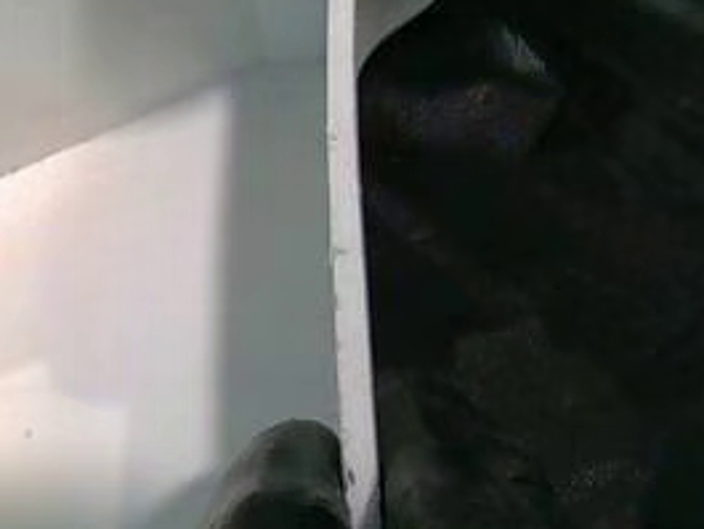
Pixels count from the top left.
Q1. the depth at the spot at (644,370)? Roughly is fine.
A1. 0.14 metres

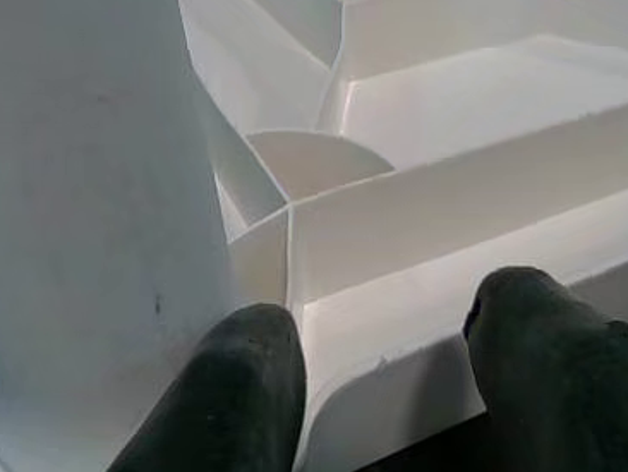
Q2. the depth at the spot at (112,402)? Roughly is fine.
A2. 0.10 metres

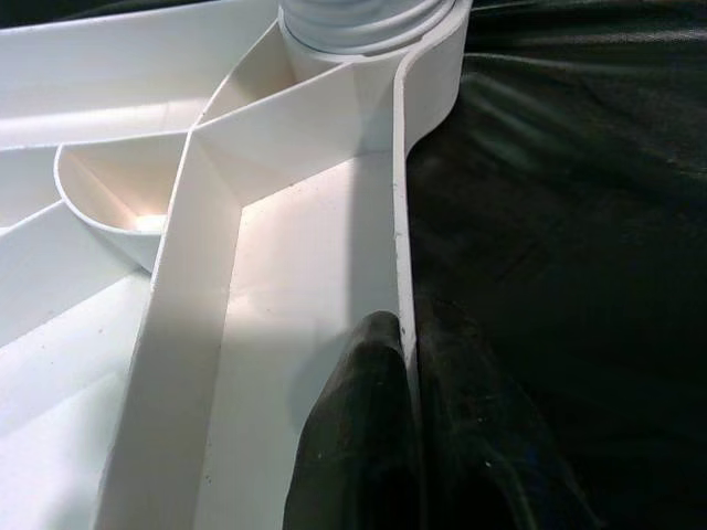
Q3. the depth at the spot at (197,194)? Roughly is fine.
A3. 0.15 metres

